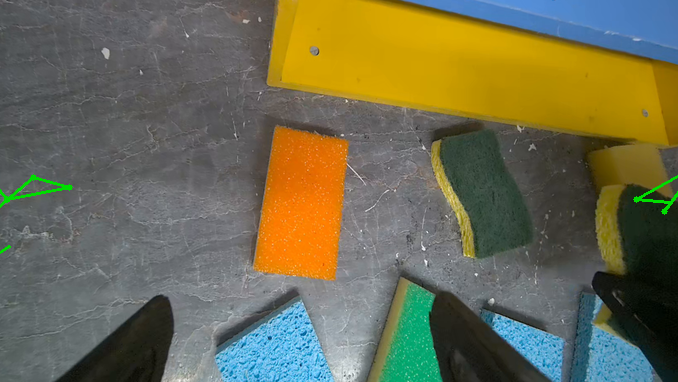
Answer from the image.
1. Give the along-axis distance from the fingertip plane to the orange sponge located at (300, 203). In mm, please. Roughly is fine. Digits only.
133
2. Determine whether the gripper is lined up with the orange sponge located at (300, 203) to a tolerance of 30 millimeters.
No
